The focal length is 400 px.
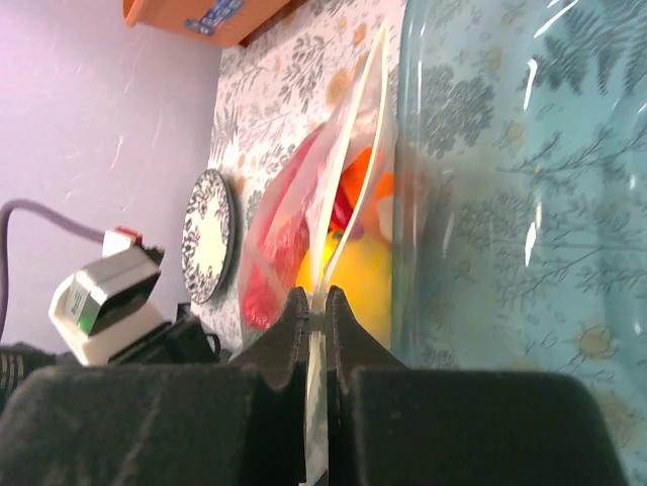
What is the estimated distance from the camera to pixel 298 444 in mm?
60

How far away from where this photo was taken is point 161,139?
2.312 feet

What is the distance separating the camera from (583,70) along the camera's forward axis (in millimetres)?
222

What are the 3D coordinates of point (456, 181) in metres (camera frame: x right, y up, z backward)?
(0.096, 0.047, -0.286)

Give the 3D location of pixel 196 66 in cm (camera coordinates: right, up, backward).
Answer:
(-23.2, 33.0, -72.0)

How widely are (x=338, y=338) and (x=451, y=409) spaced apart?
0.209 ft

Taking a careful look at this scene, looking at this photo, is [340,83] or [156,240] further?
[156,240]

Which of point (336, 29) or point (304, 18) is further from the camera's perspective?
point (304, 18)

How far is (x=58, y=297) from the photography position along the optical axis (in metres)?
0.22

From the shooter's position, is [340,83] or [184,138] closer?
[340,83]

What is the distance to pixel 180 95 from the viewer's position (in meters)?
0.71

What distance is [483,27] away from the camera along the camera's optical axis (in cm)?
27.6

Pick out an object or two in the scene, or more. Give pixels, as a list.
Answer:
- zipper strip [334, 253]
- bag [293, 223]

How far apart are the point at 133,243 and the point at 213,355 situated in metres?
0.09

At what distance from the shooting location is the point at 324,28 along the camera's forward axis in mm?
442

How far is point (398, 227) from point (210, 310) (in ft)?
1.41

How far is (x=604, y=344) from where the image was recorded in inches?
8.05

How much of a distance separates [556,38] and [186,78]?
64.0cm
